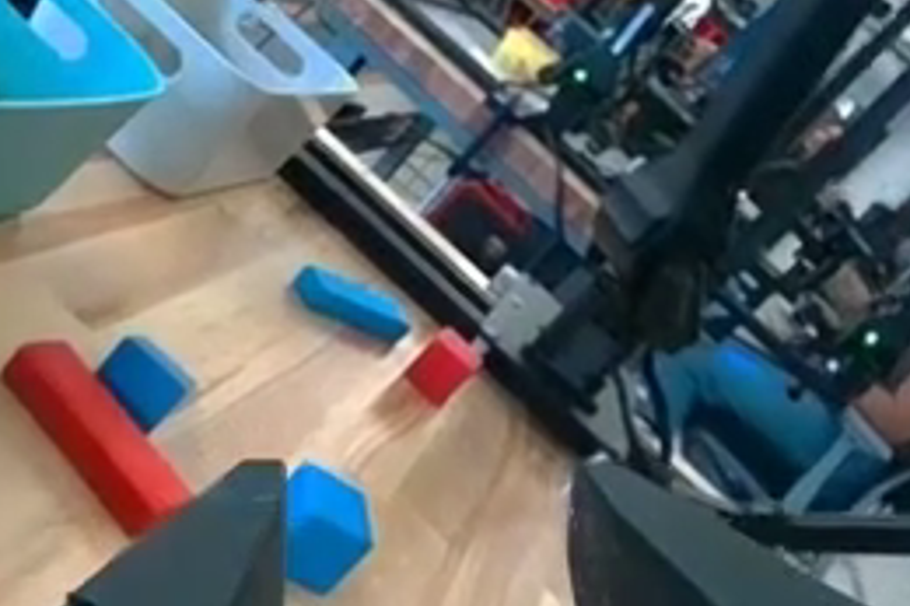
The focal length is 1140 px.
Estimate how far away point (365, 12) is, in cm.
177.4
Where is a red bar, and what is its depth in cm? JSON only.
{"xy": [131, 474], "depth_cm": 36.8}
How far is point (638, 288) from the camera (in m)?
0.713
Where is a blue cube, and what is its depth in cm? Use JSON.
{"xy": [355, 306], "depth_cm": 63.4}
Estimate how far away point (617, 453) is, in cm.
71.8
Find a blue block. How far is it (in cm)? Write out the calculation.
Location: (323, 506)
Opposite edges: (329, 471), (329, 590)
Size in pixels = 590 − 471 = 119 px
Physical size ≈ 4.3 cm
Distance = focal length × physical size / size in pixels = 1140 × 4.3 / 119 = 41.2 cm
